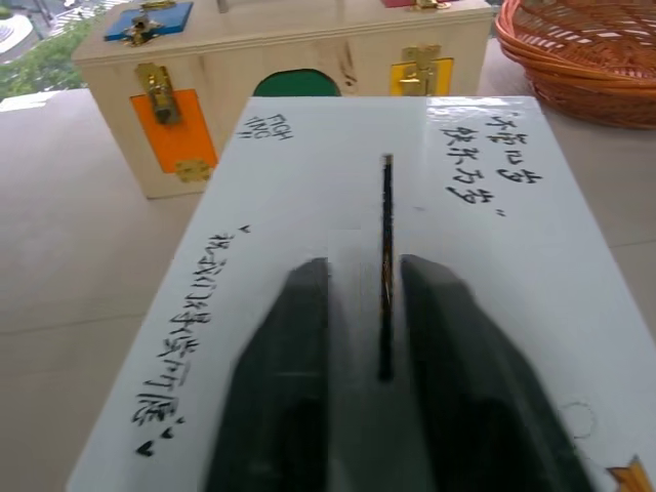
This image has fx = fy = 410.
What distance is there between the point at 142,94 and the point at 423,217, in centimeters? 24
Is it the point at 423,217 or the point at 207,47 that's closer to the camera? point at 423,217
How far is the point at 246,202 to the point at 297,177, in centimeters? 2
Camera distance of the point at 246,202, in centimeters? 13
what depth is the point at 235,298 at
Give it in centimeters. 11
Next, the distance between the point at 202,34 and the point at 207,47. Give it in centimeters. 2
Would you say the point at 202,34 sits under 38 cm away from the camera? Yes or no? Yes
